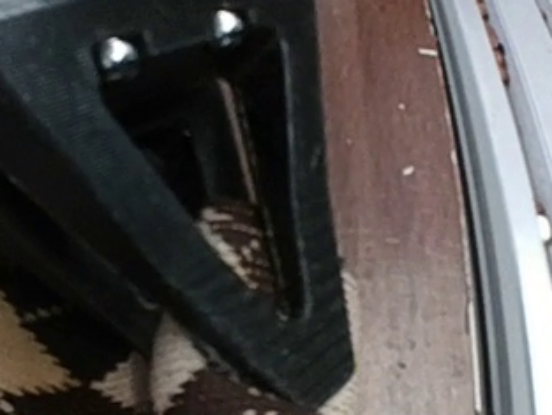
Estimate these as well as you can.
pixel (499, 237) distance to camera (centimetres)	15.0
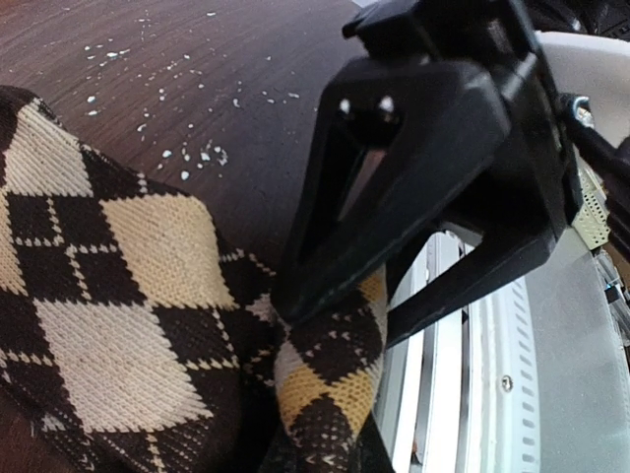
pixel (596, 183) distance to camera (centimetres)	42.3
